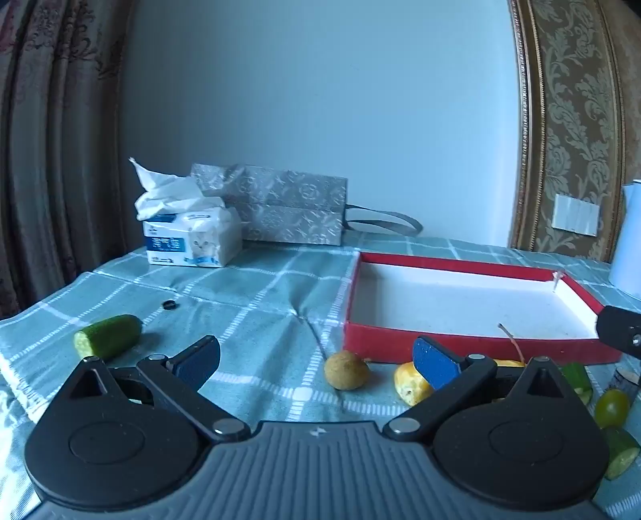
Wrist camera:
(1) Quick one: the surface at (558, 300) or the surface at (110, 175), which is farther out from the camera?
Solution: The surface at (110, 175)
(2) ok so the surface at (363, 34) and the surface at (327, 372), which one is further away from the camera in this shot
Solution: The surface at (363, 34)
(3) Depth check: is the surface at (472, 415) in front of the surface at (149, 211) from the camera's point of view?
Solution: Yes
